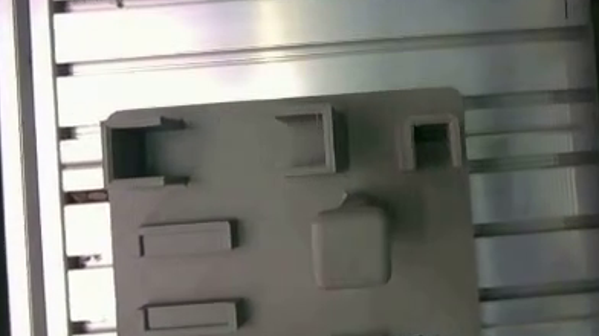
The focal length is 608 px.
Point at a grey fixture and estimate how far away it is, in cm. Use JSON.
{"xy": [255, 174], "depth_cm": 36.6}
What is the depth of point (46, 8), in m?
0.374
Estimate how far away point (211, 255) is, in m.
0.363
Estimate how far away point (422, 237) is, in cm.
36.8
